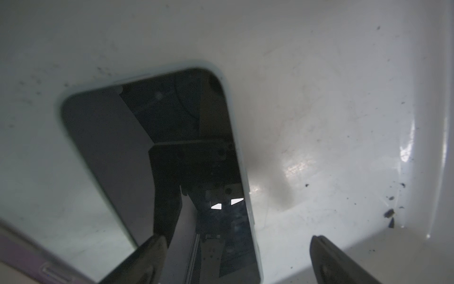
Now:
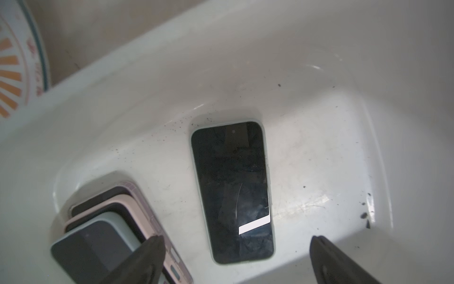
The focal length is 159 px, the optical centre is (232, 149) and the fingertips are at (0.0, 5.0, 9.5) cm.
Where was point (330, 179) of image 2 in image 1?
[349, 169]
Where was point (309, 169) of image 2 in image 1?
[316, 156]
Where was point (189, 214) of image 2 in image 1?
[119, 247]
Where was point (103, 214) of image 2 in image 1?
out of view
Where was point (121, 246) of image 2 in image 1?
out of view
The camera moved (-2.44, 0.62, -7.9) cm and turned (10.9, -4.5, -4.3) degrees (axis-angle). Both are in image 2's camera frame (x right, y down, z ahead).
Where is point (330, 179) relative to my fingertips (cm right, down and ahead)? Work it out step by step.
In image 1: (349, 169)
Lens distortion: small
Without the rotation = (349, 169) rotated by (-10.9, 4.5, 4.3) degrees = (373, 214)
Shift in x = 373 - 330 = 43 px
Pixels from centre = 373 - 232 = 141 px
Depth = (focal length · move right - pixels from centre · move ahead) / shift = (159 · (-2.44) - 141 · (-7.9)) / 43 = (-387.96 - (-1113.9)) / 43 = 725.94 / 43 = 16.9 cm
Right of the camera ≈ 10.4 cm
Down from the camera ≈ 2.9 cm
From the fingertips = (right, down, depth) - fingertips = (10.4, 2.9, 16.9) - (0.0, 5.0, 9.5) = (10.4, -2.1, 7.4) cm
Between the fingers? no
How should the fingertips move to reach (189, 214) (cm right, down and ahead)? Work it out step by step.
In image 1: (119, 247)
Lens distortion: small
Without the rotation = (119, 247) rotated by (-10.9, 4.5, 4.3) degrees = (114, 278)
Shift in x = 114 - 189 = -75 px
Pixels from centre = 114 - 232 = -118 px
Depth = (focal length · move right - pixels from centre · move ahead) / shift = (159 · (-2.44) - (-118) · (-7.9)) / (-75) = (-387.96 - 932.2) / (-75) = -1320.16 / (-75) = 17.6 cm
Right of the camera ≈ -4.8 cm
Down from the camera ≈ 6.7 cm
From the fingertips = (right, down, depth) - fingertips = (-4.8, 6.7, 17.6) - (0.0, 5.0, 9.5) = (-4.8, 1.7, 8.1) cm
Between the fingers? no
